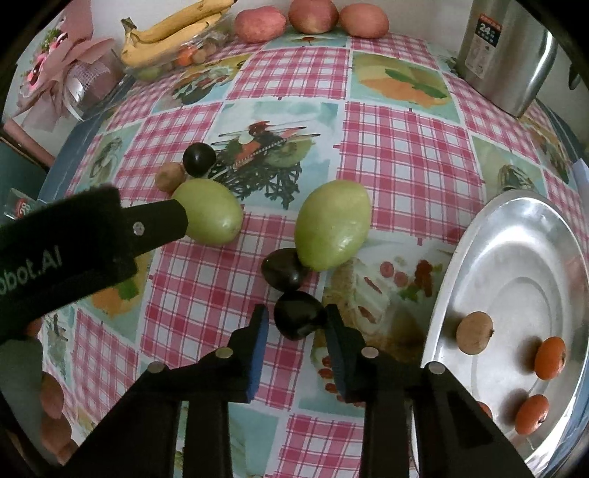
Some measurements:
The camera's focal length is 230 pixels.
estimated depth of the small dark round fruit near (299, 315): 0.11 m
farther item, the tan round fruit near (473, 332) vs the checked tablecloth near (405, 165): the checked tablecloth
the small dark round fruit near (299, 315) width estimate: 0.03 m
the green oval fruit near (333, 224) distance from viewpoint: 0.11 m
